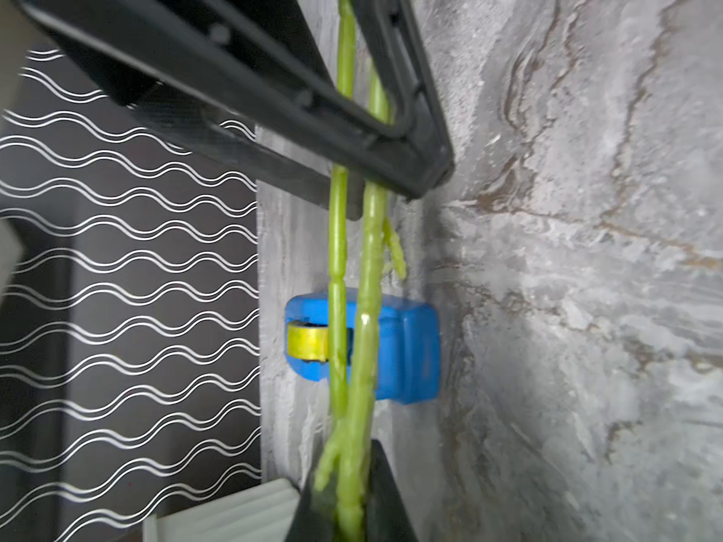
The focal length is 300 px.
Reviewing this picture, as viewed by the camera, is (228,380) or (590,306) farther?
(228,380)

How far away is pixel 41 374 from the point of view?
1.087 feet

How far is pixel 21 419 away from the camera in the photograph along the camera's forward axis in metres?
0.323

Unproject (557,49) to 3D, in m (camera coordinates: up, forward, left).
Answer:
(0.084, 0.120, -0.080)

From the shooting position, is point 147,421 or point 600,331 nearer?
point 600,331

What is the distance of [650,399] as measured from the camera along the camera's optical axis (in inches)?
4.18

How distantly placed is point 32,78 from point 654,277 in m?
0.558

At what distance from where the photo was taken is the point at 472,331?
0.159 meters

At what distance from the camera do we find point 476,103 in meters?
0.149

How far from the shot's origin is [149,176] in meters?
0.381

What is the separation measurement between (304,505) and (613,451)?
0.117m

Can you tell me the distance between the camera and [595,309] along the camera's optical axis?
11.7 cm

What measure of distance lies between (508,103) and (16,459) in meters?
0.532

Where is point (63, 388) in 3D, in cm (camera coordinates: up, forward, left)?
(-12.3, 34.0, 33.4)

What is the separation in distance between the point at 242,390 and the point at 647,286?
1.492 feet

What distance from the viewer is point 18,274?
321mm

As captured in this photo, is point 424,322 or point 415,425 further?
point 415,425

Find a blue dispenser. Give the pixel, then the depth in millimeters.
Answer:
[402,351], 157 millimeters
